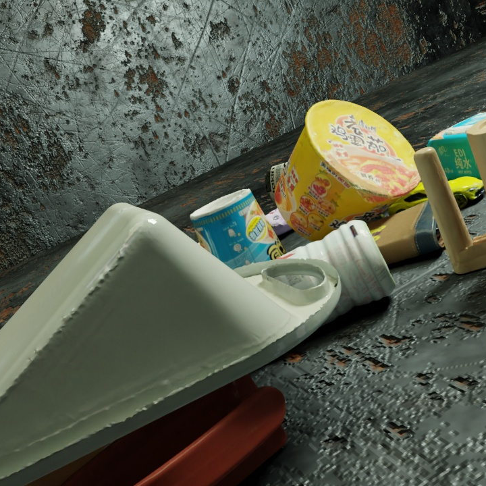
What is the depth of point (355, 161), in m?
0.622
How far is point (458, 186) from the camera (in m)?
0.655
